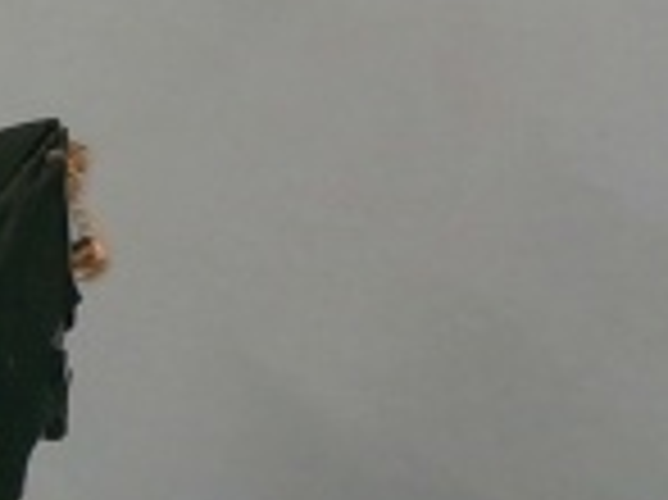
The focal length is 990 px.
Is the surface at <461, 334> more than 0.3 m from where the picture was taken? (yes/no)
no
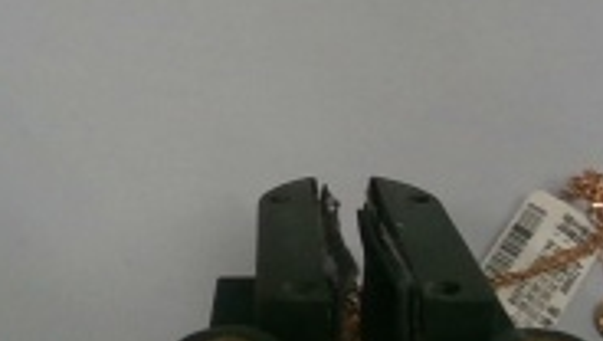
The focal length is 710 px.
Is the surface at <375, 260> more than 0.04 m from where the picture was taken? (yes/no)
yes
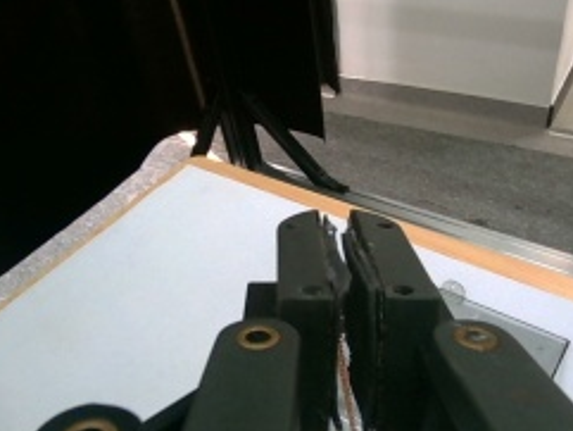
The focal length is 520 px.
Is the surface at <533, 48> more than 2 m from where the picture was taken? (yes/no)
no
